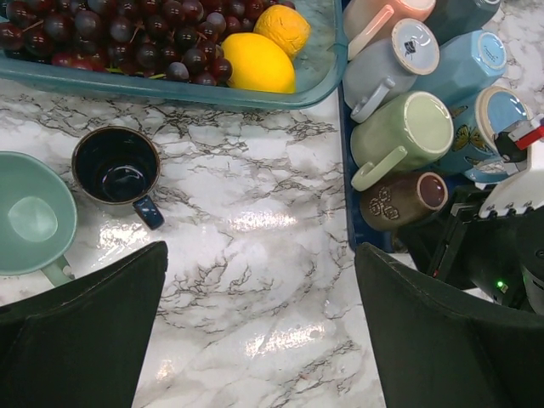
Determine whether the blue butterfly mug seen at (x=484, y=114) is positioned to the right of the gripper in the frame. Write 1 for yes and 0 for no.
1
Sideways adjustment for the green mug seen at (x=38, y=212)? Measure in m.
0.208m left, roughly.
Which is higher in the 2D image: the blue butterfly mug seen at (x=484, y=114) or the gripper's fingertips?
In the 2D image, the blue butterfly mug seen at (x=484, y=114) appears higher than the gripper's fingertips.
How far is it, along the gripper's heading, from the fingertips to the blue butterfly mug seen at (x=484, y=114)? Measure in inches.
It's 9.0in.
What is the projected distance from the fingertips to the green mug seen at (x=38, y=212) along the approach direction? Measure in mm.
108mm ahead.
